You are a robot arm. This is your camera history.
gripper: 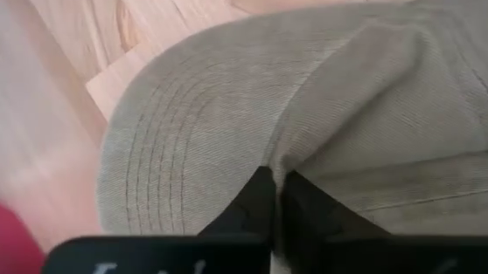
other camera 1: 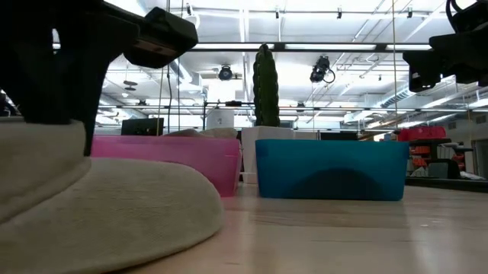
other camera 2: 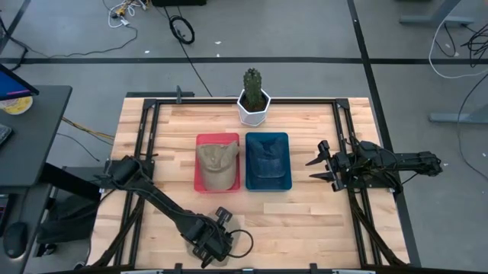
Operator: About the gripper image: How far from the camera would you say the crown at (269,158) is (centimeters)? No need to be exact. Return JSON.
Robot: {"estimate_cm": 10}
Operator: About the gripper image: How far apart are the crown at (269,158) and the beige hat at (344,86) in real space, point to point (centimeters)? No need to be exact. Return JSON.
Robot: {"estimate_cm": 4}
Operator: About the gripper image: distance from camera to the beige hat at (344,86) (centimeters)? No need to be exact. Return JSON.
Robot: {"estimate_cm": 10}
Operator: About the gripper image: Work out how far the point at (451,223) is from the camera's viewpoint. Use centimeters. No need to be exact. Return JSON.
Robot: {"estimate_cm": 11}
